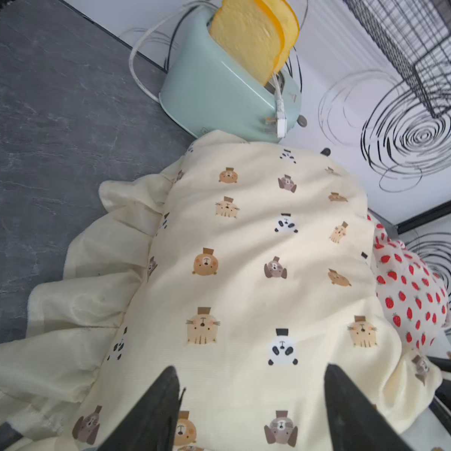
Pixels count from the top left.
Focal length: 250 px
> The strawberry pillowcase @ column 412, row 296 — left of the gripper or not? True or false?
false
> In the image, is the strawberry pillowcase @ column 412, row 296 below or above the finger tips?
above
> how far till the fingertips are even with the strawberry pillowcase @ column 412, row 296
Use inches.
10.8 in
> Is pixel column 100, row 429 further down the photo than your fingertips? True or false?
true
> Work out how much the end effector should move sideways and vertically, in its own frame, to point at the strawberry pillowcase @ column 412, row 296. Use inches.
right 11.0 in and down 8.2 in
